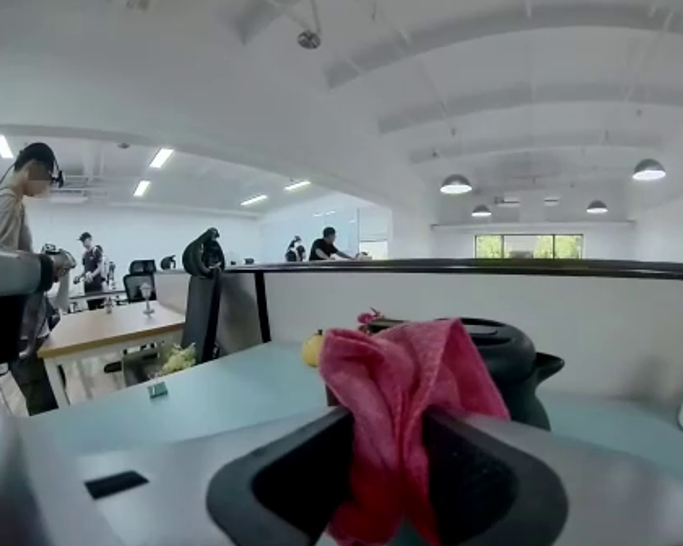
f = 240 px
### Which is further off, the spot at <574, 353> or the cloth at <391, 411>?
the spot at <574, 353>

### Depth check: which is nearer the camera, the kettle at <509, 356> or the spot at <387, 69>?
the kettle at <509, 356>

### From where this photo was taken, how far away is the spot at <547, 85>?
234.6 centimeters

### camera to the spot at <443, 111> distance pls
344.5 centimeters

